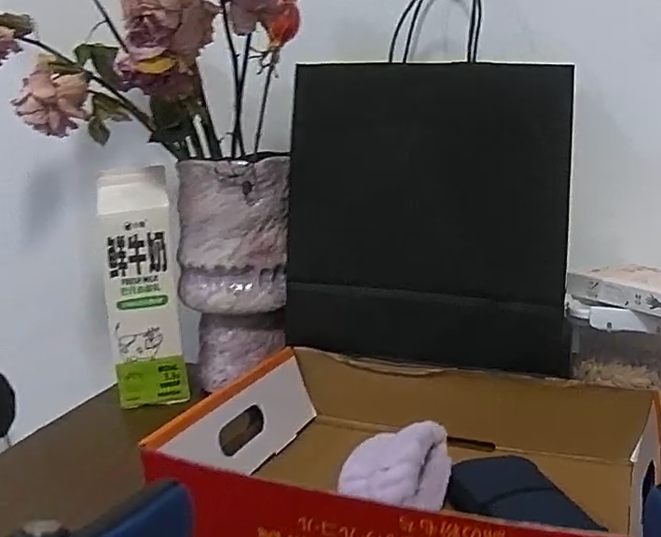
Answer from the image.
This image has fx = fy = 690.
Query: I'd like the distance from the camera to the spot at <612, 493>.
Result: Approximately 48.4 cm.
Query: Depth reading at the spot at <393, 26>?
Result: 68.3 cm, roughly.
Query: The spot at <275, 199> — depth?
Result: Looks like 65.3 cm.
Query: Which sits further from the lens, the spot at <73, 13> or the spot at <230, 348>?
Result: The farther one is the spot at <73, 13>.
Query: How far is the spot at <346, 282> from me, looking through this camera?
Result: Its depth is about 63.0 cm.
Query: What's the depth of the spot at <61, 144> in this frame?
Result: I'd say 86.6 cm.
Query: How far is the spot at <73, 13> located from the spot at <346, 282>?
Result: I get 53.4 cm.
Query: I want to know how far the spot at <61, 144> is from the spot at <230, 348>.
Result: It comes to 39.9 cm.
